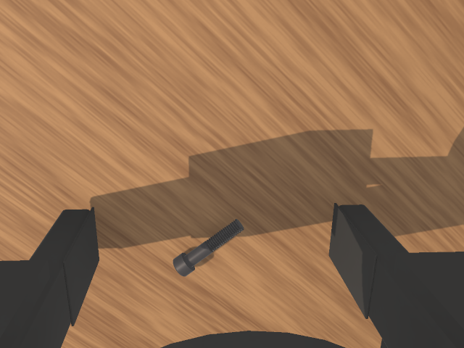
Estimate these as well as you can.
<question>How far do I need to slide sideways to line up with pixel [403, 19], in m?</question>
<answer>0.06 meters to the right</answer>
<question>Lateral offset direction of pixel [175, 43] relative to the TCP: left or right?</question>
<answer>Left</answer>
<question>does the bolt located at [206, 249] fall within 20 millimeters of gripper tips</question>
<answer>Yes</answer>
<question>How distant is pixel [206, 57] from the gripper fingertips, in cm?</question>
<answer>6 centimeters</answer>
